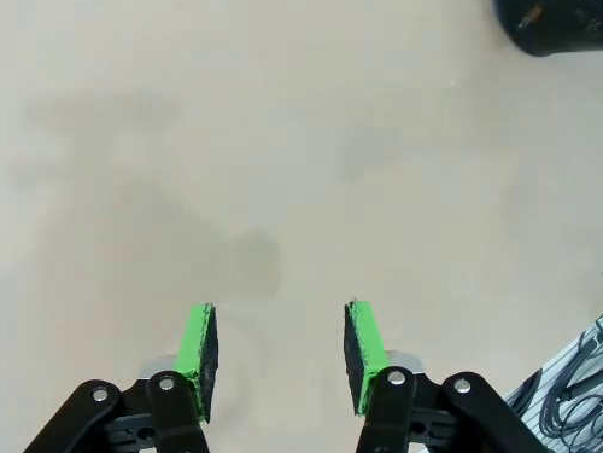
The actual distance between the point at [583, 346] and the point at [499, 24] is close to 560mm.
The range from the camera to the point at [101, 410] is 90mm.
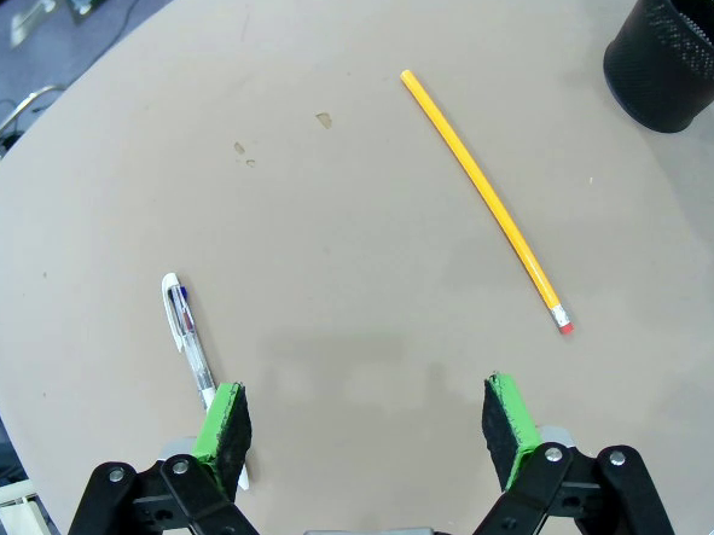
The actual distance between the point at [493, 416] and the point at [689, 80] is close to 211mm.
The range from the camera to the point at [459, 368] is 237mm.
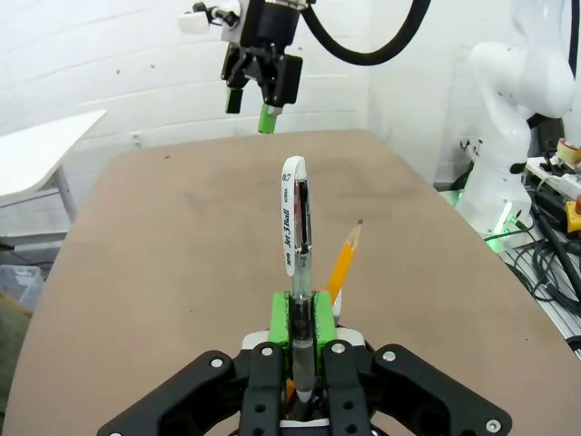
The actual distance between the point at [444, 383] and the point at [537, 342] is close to 301mm.
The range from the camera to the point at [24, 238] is 1551mm.
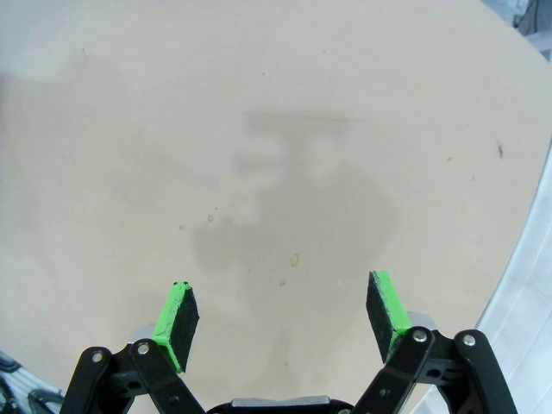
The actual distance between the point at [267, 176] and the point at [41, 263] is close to 246mm.
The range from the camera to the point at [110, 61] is 219mm.
